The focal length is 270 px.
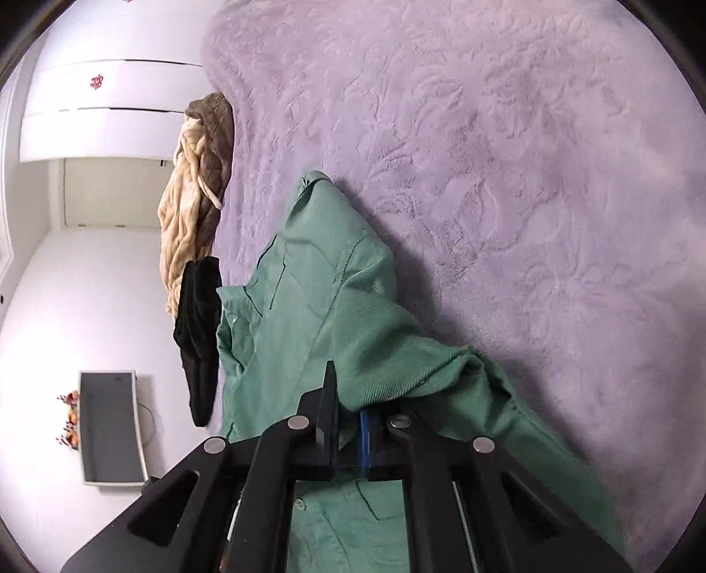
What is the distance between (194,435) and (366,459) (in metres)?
1.68

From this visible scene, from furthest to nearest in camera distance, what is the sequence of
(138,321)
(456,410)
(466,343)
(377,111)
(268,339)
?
1. (138,321)
2. (268,339)
3. (377,111)
4. (466,343)
5. (456,410)

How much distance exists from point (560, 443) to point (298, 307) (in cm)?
18.6

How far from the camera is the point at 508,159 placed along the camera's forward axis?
95 millimetres

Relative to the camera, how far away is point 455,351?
0.09 metres

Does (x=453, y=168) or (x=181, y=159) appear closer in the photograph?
(x=453, y=168)

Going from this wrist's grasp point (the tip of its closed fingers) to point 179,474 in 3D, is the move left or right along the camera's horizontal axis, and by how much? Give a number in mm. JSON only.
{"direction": "left", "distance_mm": 45}

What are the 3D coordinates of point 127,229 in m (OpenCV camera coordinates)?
(-2.211, -0.723, 1.996)

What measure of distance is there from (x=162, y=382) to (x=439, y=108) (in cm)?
185.4

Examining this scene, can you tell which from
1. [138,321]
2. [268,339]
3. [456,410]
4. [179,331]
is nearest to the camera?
[456,410]

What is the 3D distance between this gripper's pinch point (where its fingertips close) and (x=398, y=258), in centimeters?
7.0

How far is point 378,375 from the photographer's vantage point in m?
0.09

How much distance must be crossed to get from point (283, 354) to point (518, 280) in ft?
0.61

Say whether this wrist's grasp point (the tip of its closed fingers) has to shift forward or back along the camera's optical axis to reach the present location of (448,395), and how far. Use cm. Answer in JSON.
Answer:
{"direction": "back", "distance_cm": 3.4}

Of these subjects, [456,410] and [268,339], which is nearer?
[456,410]

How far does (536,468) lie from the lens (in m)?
0.07

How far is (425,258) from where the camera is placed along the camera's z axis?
0.446ft

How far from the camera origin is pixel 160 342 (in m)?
1.55

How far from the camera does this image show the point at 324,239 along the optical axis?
6.35 inches

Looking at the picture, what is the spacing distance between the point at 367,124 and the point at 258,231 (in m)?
0.20

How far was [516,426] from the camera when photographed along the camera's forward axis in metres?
0.08

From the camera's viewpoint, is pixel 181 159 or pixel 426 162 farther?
pixel 181 159

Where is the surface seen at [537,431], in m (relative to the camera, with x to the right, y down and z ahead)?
(0.073, 0.050, 0.077)

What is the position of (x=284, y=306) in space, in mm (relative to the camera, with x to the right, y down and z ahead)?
(-52, 5, 223)

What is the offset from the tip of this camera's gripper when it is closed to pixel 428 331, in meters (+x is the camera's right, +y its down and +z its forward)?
(0.040, -0.021, 0.003)

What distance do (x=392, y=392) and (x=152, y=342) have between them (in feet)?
6.49

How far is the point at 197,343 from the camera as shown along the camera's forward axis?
1.462 feet
